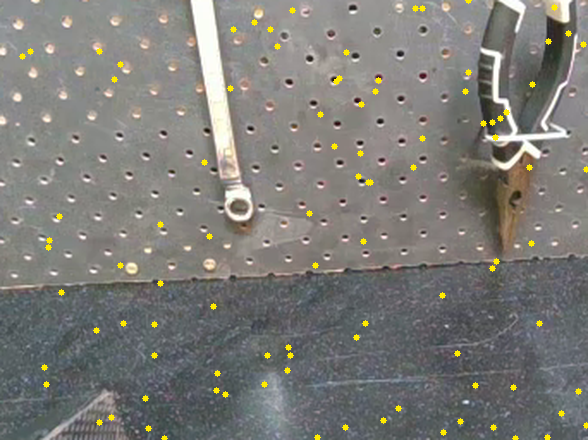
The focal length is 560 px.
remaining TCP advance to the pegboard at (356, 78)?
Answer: Something like 254mm.
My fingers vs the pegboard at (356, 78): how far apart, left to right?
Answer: Just about 28mm left.
